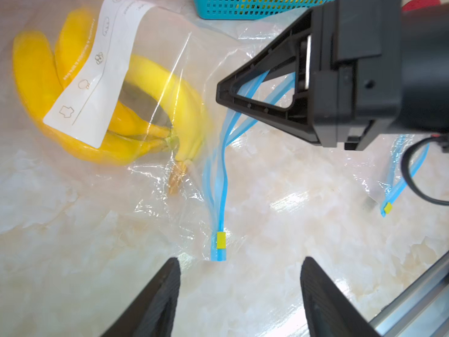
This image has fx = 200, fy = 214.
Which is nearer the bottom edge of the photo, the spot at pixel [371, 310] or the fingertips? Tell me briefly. The spot at pixel [371, 310] is closer to the bottom edge than the fingertips.
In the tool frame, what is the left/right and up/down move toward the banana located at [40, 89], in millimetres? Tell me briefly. Shift it 180 millimeters to the left and 52 millimeters up.
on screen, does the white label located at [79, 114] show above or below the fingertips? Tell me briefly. The white label located at [79, 114] appears above the fingertips in the shot.
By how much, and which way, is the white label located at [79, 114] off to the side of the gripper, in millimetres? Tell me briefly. For the white label: 136 millimeters to the left.
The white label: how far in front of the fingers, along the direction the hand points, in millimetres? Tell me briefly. 102 millimeters or so.
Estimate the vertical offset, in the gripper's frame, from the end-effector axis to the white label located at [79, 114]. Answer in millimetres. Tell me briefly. The gripper should go 37 millimeters up.
